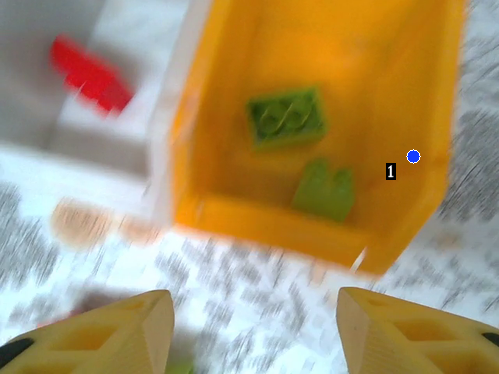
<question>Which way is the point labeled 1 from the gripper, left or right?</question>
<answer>right</answer>
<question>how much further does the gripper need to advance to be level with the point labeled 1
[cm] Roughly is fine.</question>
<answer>7</answer>
